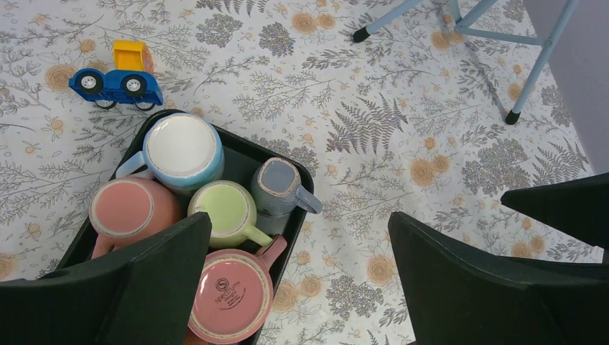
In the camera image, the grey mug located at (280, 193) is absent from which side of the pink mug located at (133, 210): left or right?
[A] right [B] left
B
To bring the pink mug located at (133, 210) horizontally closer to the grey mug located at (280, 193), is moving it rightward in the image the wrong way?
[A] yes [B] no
B
